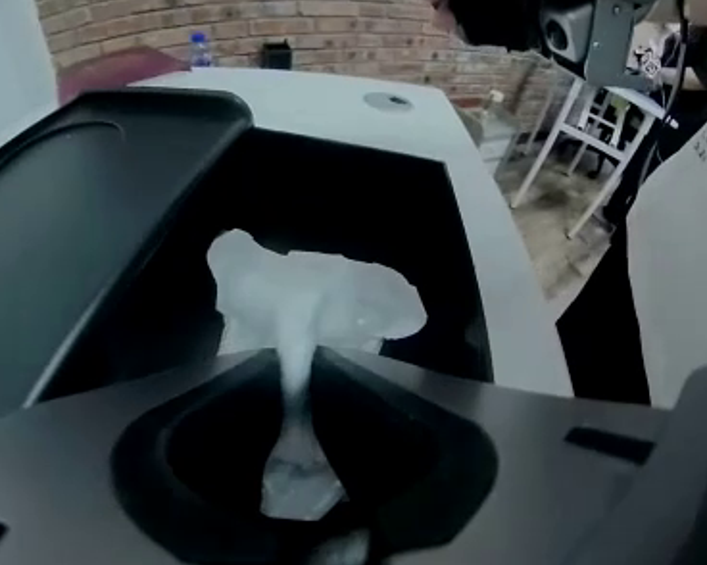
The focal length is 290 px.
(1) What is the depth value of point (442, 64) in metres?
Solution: About 1.291 m.
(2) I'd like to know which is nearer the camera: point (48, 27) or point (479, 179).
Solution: Point (479, 179).
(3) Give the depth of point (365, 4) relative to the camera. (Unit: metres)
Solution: About 0.861 m.
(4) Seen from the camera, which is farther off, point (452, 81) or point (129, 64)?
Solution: Point (452, 81).
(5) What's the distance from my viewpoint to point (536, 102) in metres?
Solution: About 1.968 m.
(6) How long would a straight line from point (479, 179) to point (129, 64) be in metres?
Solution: About 0.520 m.
